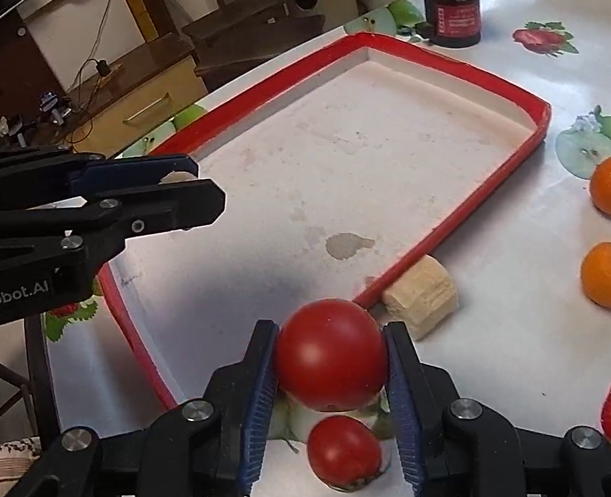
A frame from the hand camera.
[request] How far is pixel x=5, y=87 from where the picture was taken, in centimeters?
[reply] 150 cm
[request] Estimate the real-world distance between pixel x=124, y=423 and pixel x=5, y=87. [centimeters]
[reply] 208 cm
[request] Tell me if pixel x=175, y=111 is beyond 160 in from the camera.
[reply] No
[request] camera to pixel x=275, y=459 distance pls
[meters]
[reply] 0.18 m
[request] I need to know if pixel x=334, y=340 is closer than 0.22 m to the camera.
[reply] Yes
